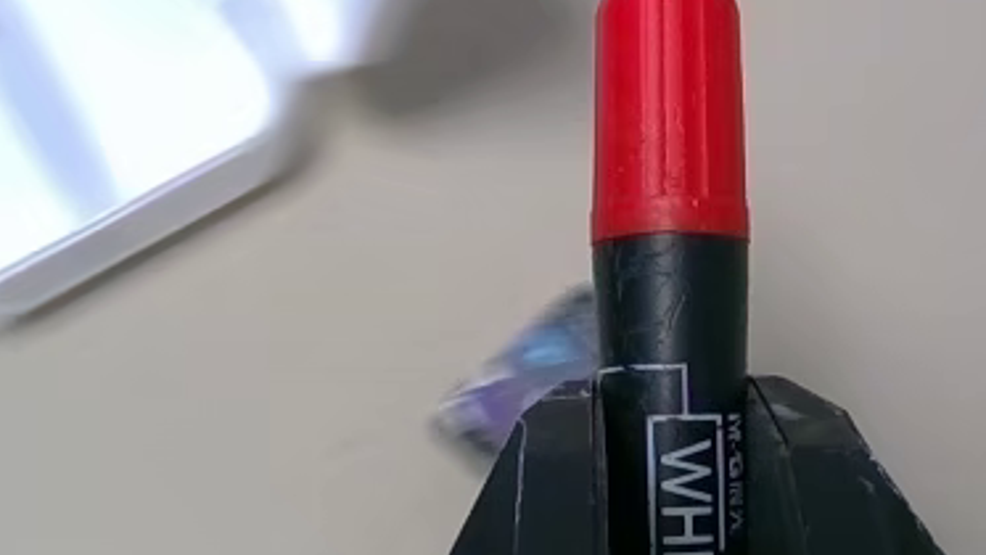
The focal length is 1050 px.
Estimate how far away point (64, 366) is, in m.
0.213
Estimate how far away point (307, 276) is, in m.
0.223
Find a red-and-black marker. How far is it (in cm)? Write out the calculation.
Position in the image: (670, 223)
Edge pixels: (602, 405), (740, 403)
Span in pixels = √((740 − 602)² + (405 − 403)²) = 138 px
Real span ≈ 1.5 cm
Depth = focal length × real span / span in pixels = 1050 × 1.5 / 138 = 11.4 cm
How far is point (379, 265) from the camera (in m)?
0.225
